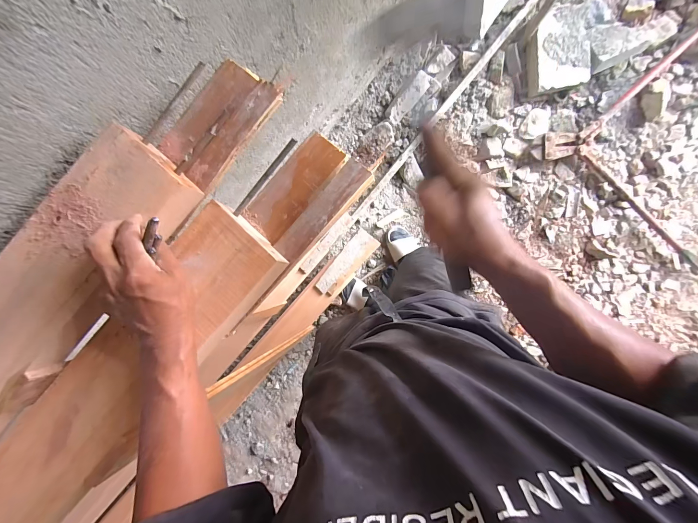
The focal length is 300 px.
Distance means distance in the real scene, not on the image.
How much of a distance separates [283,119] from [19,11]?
538 millimetres

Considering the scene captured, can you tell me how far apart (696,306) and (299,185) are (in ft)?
5.817

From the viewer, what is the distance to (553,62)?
1.125 metres

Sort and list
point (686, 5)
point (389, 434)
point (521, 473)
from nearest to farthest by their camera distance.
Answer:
1. point (521, 473)
2. point (389, 434)
3. point (686, 5)

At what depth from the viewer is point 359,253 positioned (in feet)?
3.702

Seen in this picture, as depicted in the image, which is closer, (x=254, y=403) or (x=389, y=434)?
(x=389, y=434)

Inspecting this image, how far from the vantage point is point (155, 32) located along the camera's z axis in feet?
1.099

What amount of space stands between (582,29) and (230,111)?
1.400 m

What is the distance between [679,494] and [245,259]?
348mm

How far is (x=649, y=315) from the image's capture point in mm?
1267

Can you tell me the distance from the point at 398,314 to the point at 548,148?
3.580ft

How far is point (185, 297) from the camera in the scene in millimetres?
315

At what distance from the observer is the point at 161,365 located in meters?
0.295

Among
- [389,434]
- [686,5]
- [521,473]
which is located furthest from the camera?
[686,5]

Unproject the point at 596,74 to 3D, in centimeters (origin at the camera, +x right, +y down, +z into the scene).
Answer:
(95.8, -72.4, 118.0)

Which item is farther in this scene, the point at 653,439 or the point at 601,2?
the point at 601,2

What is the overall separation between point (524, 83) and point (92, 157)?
55.87 inches

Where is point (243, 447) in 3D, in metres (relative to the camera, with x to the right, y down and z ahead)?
(-0.453, 0.802, 1.311)

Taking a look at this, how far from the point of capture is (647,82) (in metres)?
1.129

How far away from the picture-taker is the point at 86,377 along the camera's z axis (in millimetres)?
353

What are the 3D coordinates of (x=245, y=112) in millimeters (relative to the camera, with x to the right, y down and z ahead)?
(-122, -177, 360)

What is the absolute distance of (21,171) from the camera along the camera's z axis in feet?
1.053

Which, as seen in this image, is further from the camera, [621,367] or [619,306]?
[619,306]
